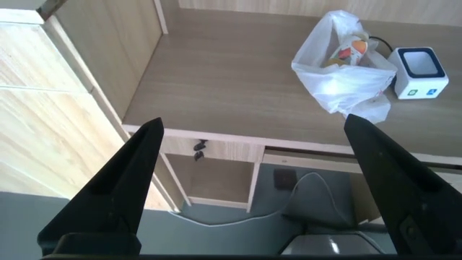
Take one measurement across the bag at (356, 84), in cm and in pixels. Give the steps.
True span ≈ 25.8 cm
Endpoints: (313, 29), (384, 119)
Apparent span = √((384 - 313)² + (119 - 29)²) = 115 px
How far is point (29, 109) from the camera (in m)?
0.467
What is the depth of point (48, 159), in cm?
67.8
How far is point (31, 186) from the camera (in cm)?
99.8
